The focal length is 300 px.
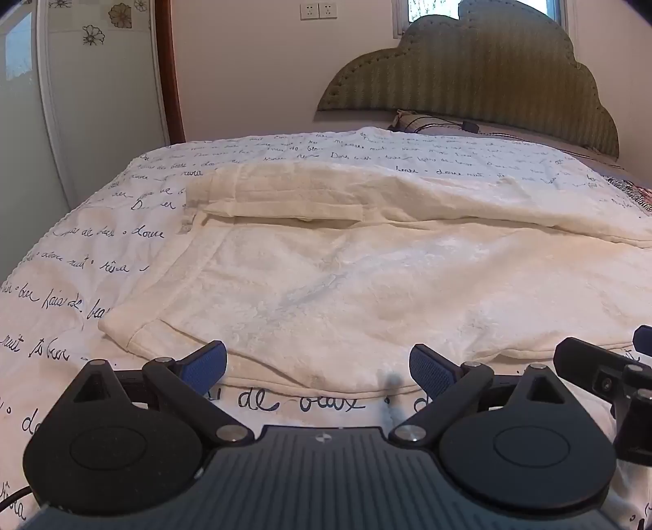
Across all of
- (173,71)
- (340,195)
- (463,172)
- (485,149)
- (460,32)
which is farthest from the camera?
(173,71)

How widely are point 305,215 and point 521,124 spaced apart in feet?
5.440

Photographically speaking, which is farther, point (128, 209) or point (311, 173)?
point (128, 209)

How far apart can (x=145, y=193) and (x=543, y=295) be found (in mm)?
558

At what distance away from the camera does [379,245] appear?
0.925 feet

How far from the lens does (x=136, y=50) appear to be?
89.4 cm

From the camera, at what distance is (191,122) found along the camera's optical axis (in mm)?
1376

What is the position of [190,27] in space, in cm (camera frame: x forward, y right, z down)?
(104.7, -66.5, -124.7)

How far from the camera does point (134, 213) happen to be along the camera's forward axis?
361 mm

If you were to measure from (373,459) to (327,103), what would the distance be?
1.497 metres

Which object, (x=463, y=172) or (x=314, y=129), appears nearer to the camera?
(x=463, y=172)

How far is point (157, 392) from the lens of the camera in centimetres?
7.7

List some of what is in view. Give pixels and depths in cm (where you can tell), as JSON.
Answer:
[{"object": "dark striped pillow", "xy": [412, 120], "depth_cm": 116.5}, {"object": "bed", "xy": [49, 326]}, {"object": "cream pants", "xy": [326, 277]}]

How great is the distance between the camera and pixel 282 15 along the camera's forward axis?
1.049 m

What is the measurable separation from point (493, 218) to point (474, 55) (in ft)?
4.576

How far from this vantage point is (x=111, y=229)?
0.333m

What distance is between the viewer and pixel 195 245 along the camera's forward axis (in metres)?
0.299

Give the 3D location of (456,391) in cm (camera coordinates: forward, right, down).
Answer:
(8.0, 4.0, 3.5)
